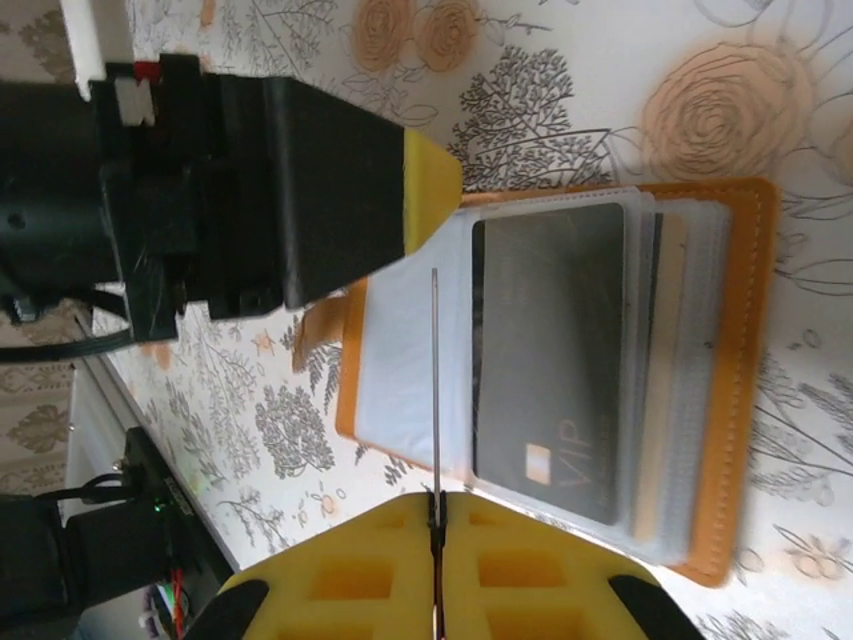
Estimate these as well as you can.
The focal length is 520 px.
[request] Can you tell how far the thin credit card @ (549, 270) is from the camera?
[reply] about 14.9 cm
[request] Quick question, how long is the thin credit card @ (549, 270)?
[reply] about 8.5 cm
